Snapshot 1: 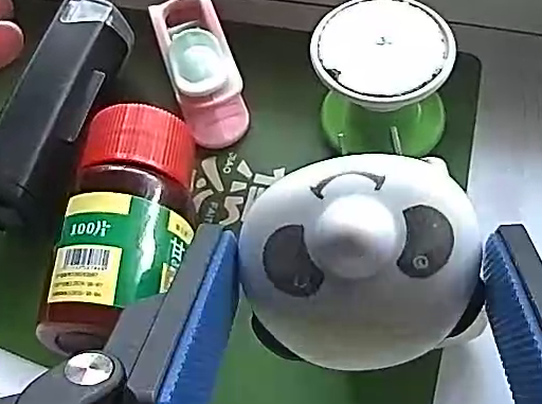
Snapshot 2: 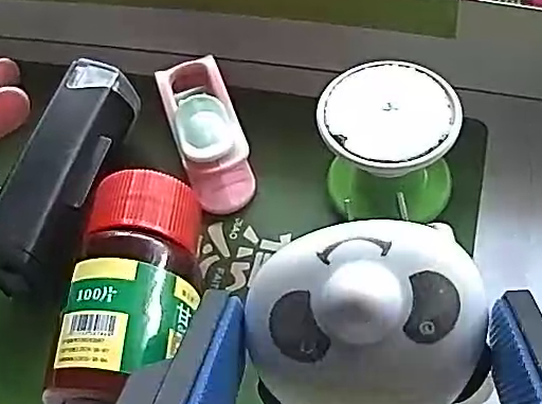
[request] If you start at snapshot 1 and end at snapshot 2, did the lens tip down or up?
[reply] Up.
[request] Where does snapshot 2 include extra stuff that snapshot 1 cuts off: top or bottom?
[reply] Top.
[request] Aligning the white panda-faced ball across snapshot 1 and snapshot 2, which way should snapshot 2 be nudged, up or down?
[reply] Up.
